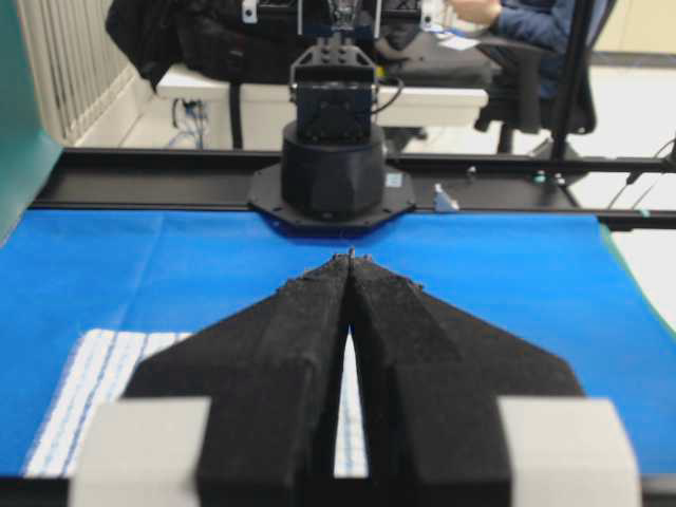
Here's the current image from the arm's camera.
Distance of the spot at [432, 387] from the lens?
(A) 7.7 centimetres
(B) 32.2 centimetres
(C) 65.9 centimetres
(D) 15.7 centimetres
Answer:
A
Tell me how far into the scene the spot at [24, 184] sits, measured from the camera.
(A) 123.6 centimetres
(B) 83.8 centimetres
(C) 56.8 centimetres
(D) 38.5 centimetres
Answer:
B
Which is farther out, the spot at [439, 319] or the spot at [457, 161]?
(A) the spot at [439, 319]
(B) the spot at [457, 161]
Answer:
B
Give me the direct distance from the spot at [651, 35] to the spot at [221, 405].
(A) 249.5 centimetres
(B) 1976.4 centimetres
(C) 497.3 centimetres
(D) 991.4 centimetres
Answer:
C
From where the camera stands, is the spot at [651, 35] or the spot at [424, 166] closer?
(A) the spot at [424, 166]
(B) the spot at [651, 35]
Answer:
A
